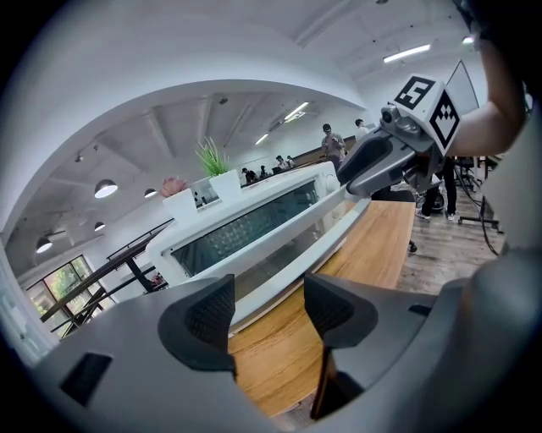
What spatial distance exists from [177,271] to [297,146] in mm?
5855

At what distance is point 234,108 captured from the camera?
10.259 feet

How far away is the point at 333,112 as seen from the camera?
11.983 feet

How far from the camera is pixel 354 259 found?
31.7 centimetres

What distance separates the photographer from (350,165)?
176mm

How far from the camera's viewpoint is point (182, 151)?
14.186 feet

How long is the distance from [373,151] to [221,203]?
26.9cm

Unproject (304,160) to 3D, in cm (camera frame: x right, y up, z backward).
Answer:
(147.7, 228.4, -505.5)

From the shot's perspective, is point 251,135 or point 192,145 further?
point 251,135

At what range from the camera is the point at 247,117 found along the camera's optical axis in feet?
12.517

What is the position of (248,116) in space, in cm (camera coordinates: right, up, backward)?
(-71.8, 337.2, -372.3)

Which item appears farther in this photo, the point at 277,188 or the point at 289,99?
the point at 289,99

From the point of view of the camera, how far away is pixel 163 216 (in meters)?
4.437

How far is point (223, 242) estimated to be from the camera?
1.425 ft

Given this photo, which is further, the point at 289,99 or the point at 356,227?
the point at 289,99

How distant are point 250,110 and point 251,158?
2.234 meters

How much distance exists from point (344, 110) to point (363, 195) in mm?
5510

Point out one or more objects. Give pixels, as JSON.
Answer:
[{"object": "handle", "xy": [273, 227]}]
